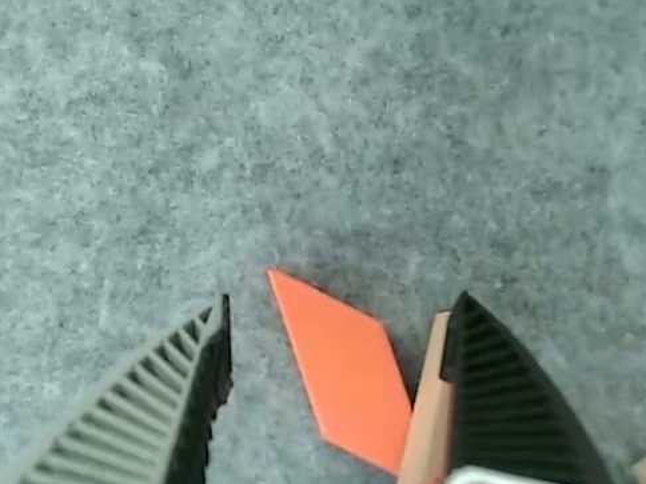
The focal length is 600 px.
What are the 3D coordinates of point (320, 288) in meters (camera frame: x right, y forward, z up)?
(-0.001, 0.172, -0.013)

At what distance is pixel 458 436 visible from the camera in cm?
9.0

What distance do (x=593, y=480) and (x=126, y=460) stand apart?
2.47 inches

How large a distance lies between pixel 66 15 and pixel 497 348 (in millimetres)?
153

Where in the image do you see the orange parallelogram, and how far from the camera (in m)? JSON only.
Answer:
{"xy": [345, 372], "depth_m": 0.162}

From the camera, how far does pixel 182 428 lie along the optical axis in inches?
3.56

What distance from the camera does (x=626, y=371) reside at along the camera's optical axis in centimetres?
17.4

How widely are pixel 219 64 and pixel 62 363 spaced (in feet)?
0.320

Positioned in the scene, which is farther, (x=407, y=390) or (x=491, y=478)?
(x=407, y=390)

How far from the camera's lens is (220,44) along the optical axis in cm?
17.7

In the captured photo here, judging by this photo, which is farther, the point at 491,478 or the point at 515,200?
the point at 515,200

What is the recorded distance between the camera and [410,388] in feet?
0.562

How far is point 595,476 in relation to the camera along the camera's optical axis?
0.082 metres

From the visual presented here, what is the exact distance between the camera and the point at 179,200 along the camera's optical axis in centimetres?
17.4

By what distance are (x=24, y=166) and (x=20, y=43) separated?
37mm

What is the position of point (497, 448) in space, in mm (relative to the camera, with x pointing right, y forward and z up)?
(24, 87, -29)

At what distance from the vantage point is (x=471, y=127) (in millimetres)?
179

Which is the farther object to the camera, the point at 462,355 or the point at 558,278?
the point at 558,278
